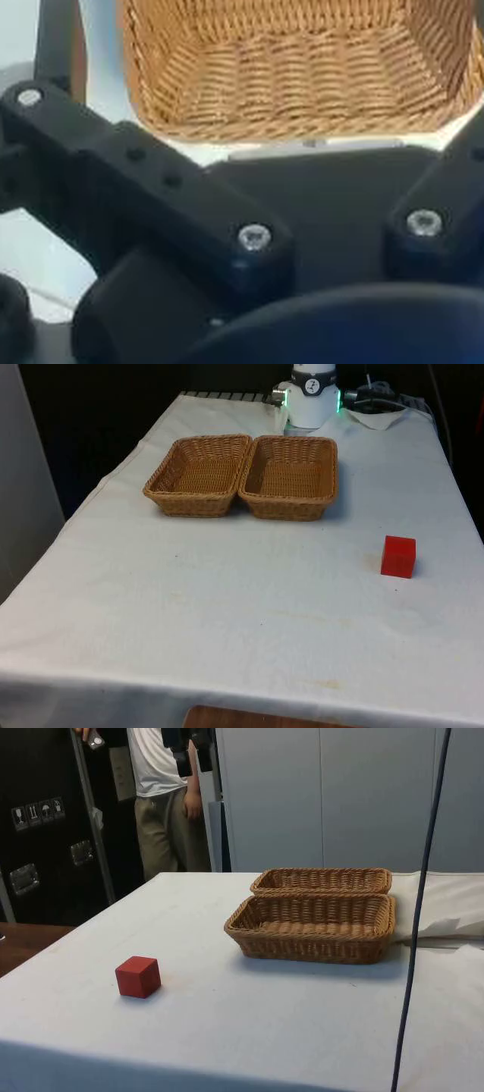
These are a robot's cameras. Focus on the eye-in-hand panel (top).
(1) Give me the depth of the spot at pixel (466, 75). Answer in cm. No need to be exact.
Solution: Roughly 62 centimeters.
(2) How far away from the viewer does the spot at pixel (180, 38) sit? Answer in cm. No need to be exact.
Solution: About 66 centimeters from the camera.
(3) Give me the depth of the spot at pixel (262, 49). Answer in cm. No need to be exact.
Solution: It's 67 centimeters away.
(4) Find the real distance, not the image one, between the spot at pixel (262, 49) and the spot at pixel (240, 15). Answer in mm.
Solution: Around 25 millimeters.
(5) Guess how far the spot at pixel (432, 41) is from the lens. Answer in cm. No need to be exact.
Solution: Roughly 65 centimeters from the viewpoint.
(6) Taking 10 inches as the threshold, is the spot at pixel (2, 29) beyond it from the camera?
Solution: Yes
